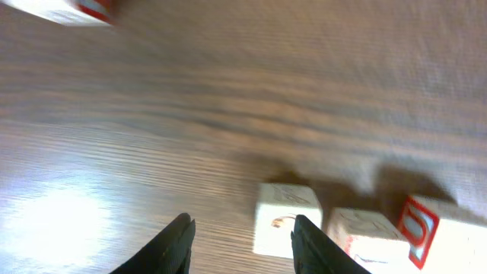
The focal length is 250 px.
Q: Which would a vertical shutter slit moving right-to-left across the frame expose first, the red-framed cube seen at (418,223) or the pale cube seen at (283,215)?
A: the red-framed cube
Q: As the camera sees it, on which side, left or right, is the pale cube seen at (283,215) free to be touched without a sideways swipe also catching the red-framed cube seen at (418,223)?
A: left
